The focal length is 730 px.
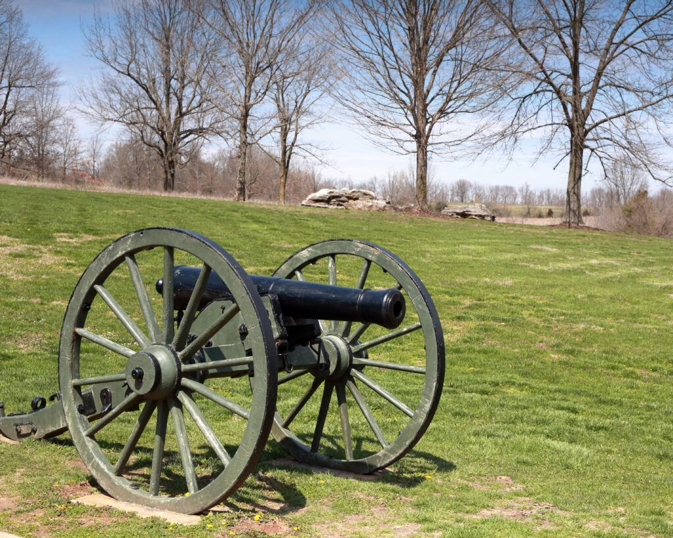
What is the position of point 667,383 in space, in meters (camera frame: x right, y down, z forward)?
(4.33, 1.50, 9.59)

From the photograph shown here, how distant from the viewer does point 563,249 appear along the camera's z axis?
74.5 feet

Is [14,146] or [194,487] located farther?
[14,146]

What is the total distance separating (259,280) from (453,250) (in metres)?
16.4

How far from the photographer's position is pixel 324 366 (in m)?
5.15

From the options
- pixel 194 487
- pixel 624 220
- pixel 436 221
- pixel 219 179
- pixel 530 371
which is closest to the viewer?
pixel 194 487

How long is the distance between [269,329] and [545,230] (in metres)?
25.7

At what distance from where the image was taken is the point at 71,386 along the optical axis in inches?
184

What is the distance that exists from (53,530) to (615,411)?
616 cm

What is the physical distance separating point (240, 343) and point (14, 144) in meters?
50.3

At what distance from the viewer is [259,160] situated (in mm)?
59250

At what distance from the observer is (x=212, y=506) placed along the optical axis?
3.85 meters

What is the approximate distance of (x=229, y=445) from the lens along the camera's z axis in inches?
229

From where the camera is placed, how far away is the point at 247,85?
3325cm

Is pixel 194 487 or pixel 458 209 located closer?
pixel 194 487

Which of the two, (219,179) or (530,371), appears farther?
(219,179)

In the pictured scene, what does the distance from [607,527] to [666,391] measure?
5347 mm

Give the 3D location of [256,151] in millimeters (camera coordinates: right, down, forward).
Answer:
(-6057, -8923, 55531)

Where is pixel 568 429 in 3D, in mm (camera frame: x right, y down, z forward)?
(2216, 1540, 7004)

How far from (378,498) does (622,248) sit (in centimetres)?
2117

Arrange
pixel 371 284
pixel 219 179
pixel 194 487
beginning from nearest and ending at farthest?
pixel 194 487, pixel 371 284, pixel 219 179

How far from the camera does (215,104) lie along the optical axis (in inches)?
1361

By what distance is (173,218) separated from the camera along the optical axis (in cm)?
2067
